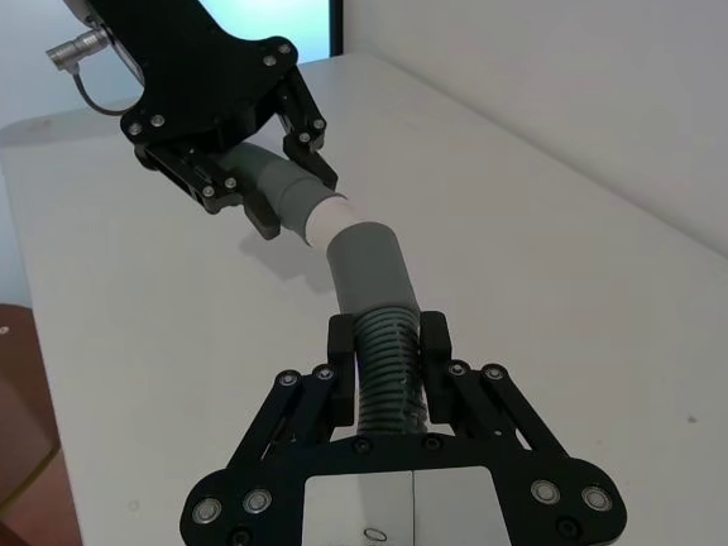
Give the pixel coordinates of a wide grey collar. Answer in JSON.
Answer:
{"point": [367, 266]}
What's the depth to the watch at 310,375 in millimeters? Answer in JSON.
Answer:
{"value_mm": null}
